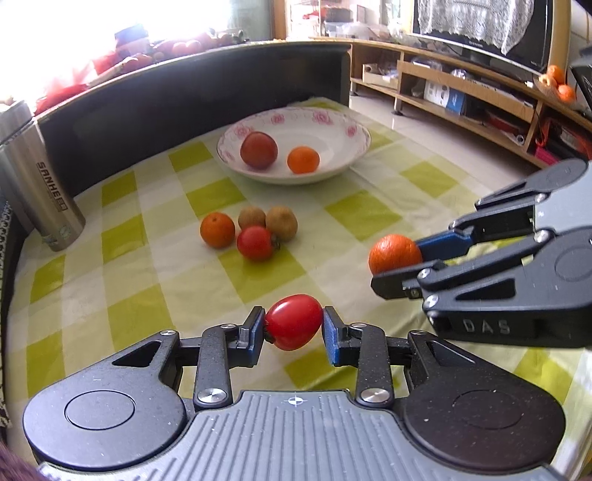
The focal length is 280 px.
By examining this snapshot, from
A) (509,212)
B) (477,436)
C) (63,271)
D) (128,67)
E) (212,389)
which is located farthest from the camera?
(128,67)

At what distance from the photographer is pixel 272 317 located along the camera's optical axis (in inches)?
5.48

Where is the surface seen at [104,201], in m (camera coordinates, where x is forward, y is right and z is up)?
(0.309, -0.261, 0.067)

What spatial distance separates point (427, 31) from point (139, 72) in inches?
58.25

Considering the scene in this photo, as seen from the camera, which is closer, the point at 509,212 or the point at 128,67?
the point at 509,212

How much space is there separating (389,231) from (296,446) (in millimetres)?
227

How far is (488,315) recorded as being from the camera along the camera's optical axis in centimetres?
7.6

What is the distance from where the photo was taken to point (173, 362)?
0.084 meters

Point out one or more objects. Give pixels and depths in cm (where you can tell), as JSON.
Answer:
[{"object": "steel flask", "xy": [41, 185]}, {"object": "dark red fruit", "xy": [258, 150], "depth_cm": 29.2}, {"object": "dark raised wall", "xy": [185, 89], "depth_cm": 33.1}, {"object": "red cherry tomato", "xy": [293, 321], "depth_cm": 13.6}, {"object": "small orange", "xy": [302, 159], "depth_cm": 28.1}, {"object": "white flowered bowl", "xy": [333, 120], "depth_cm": 35.5}]

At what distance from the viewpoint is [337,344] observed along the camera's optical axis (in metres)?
0.104

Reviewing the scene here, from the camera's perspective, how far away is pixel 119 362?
2.87 inches

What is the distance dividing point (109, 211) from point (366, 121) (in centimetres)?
39.8

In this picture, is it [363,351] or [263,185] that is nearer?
[363,351]

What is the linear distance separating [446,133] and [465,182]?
112.5cm

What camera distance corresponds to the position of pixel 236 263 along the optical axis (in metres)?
0.232

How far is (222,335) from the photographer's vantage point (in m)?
0.099

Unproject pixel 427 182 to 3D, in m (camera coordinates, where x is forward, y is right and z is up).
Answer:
(0.293, 0.155, 0.080)

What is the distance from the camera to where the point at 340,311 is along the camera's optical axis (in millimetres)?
198
